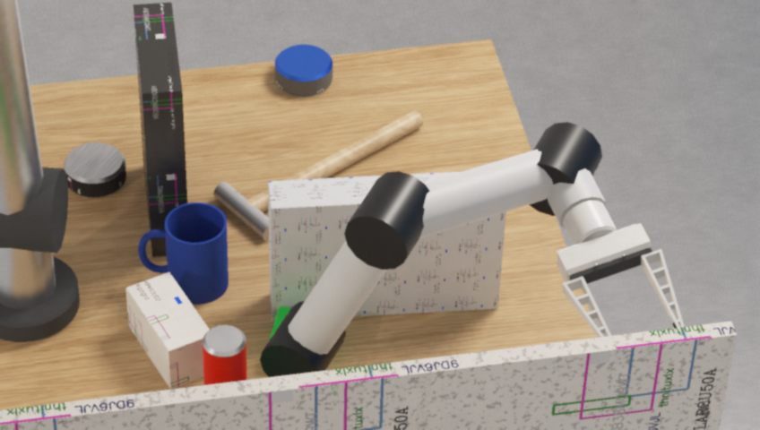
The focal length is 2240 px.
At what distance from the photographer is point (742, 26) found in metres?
4.519

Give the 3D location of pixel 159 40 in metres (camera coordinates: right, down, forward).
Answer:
(-0.284, -0.225, 2.890)

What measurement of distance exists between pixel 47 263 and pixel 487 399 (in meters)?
0.740

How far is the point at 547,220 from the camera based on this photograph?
10.093 feet

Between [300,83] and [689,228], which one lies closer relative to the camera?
[300,83]

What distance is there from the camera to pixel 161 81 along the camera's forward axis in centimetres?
283.0

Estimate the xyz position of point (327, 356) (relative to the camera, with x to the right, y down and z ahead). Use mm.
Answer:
(-63, 169, 2687)

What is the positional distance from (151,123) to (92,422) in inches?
25.90

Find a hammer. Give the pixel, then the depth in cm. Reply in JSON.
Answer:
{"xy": [317, 170], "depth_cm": 310.6}

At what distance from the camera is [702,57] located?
4441 millimetres

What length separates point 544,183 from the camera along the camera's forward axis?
258.1cm

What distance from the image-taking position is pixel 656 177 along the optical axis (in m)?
4.174

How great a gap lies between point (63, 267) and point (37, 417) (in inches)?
27.26

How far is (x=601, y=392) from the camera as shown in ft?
7.852

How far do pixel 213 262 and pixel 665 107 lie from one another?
1639 millimetres

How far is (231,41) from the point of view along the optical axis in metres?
4.444

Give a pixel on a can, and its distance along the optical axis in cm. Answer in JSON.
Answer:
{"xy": [303, 70], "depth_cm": 324.9}

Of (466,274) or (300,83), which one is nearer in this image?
(466,274)

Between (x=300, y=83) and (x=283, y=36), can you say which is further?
(x=283, y=36)
